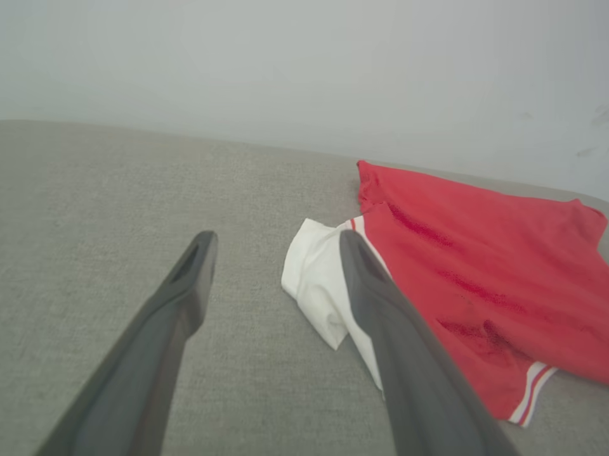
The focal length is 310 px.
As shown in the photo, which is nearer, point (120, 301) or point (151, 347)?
point (151, 347)

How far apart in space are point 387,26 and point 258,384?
1.773 ft

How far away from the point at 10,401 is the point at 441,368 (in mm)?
226

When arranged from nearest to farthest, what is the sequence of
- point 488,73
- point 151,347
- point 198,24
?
point 151,347
point 198,24
point 488,73

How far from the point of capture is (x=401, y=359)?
0.214 ft

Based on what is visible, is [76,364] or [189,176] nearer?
[76,364]

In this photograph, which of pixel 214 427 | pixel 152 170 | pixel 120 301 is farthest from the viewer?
pixel 152 170

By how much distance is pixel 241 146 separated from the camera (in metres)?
0.412

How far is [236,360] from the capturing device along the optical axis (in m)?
0.203

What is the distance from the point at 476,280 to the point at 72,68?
649mm

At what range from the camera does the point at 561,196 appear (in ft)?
1.704

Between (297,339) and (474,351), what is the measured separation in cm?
12.8

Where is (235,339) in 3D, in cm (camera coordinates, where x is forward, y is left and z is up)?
(21.2, 4.7, -7.6)

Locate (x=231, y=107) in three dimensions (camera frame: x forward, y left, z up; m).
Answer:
(0.551, 0.133, 0.219)

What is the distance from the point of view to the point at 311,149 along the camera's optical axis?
0.625 metres

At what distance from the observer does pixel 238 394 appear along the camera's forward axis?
0.189 metres

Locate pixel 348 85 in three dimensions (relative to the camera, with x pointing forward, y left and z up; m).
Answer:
(0.547, -0.077, 0.254)

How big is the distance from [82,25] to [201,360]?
54.2 cm

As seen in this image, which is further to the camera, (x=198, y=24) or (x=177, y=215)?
(x=198, y=24)

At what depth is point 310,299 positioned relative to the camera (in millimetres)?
227

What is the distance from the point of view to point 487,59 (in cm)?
54.3

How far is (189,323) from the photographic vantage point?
77 millimetres

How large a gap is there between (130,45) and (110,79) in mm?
72
